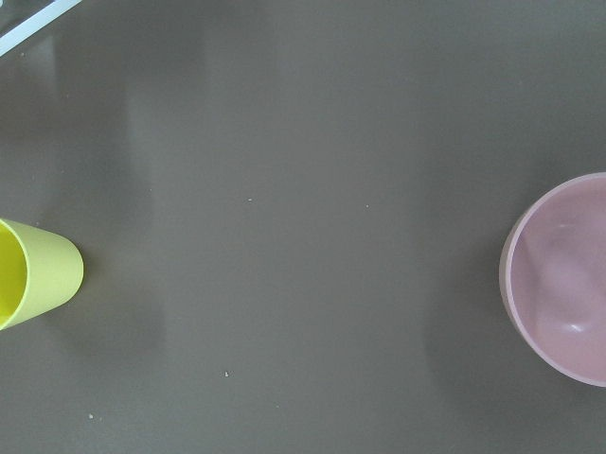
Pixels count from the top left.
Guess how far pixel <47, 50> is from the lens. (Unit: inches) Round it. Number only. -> 14
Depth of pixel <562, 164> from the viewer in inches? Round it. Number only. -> 13
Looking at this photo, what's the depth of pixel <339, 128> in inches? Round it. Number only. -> 13
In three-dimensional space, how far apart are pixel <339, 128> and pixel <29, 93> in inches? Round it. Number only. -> 10
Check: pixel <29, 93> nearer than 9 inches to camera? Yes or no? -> no
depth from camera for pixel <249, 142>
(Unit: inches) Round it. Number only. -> 14
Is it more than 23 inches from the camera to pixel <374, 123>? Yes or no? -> no
